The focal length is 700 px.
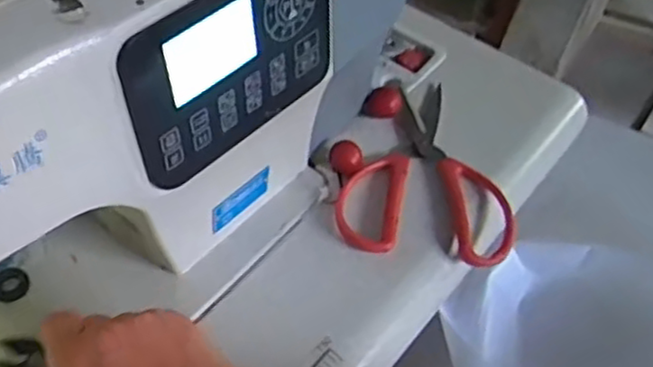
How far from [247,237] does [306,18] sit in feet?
0.593

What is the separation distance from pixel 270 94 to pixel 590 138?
1.782ft

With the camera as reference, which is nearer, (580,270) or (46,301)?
(46,301)

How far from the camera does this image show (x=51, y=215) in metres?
0.343

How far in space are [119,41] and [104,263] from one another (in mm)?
224

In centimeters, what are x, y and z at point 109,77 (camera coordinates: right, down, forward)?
(-10.2, -5.0, 32.2)

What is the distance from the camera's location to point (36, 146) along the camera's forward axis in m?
0.308

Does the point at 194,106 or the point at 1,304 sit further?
the point at 1,304

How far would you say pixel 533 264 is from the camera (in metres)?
0.766

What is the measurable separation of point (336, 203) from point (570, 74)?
4.971 ft

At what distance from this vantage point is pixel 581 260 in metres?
0.757

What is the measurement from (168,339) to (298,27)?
0.195 metres

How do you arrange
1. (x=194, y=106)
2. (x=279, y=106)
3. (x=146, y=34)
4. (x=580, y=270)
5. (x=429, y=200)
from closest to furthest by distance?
(x=146, y=34) < (x=194, y=106) < (x=279, y=106) < (x=429, y=200) < (x=580, y=270)

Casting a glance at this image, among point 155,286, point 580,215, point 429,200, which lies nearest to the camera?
point 155,286

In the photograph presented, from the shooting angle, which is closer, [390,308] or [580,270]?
[390,308]

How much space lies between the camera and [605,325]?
752mm

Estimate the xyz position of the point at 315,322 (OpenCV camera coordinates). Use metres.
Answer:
(-0.008, 0.093, 0.472)

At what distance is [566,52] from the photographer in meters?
1.734

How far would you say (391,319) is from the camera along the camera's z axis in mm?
493

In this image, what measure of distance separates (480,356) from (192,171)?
0.418 metres

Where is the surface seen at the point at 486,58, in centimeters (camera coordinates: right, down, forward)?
(15.3, -12.1, 68.4)

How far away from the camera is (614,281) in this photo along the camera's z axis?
2.462ft

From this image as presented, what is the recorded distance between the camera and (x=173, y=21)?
1.081 ft
